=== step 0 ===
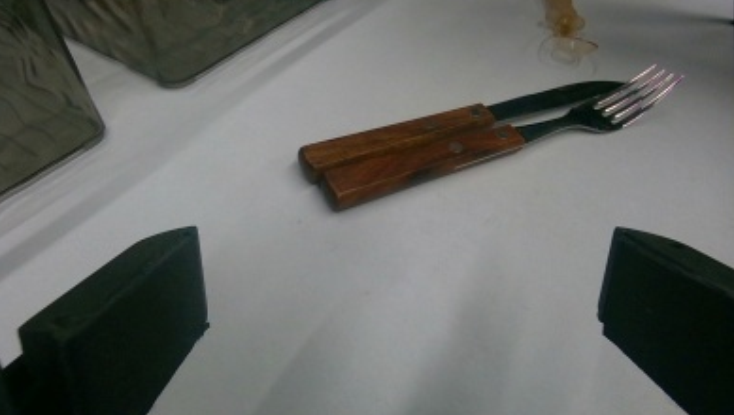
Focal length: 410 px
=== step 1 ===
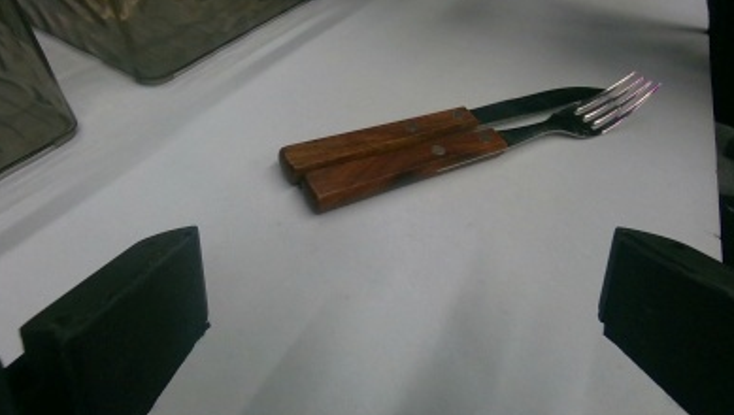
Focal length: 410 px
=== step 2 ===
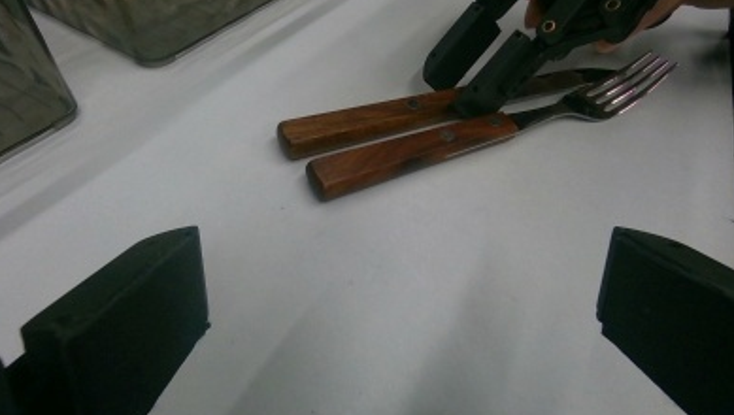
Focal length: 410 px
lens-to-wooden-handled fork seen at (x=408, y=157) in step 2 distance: 166 mm.
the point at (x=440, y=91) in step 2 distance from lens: 194 mm.
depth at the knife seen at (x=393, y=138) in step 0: 181 mm.
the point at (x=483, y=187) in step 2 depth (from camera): 174 mm.
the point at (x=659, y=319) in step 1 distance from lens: 69 mm.
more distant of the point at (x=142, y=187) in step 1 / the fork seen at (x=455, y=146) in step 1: The fork seen at (x=455, y=146) in step 1.
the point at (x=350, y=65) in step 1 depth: 235 mm.
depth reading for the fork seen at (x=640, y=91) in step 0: 234 mm.
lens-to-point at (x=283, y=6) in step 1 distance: 255 mm.
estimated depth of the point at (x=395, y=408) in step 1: 120 mm.
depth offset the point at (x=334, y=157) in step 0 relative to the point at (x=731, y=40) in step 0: -131 mm.
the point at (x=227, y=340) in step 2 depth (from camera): 122 mm.
